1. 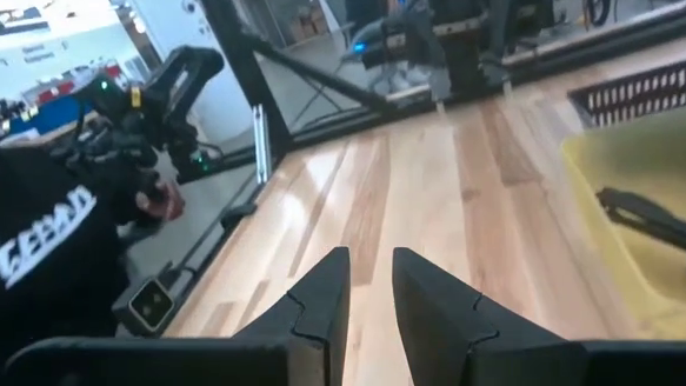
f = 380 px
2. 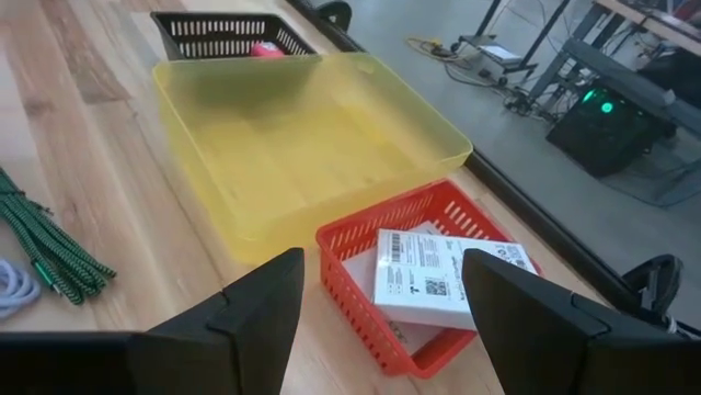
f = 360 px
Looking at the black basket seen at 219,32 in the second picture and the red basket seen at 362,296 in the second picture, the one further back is the black basket.
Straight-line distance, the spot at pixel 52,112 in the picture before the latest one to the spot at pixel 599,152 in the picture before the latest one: 3.508 m.
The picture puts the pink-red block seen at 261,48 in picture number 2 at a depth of 0.428 m.
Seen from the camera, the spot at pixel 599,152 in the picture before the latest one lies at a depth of 0.310 m.
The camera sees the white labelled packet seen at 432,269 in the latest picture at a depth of 0.250 m.
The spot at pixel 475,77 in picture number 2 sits 2.972 m from the camera.
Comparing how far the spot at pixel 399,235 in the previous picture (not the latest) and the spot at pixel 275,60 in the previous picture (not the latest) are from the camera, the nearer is the spot at pixel 399,235 in the previous picture (not the latest).
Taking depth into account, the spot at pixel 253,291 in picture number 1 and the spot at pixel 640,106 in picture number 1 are 0.441 m apart.
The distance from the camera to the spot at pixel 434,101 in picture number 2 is 2.473 m.
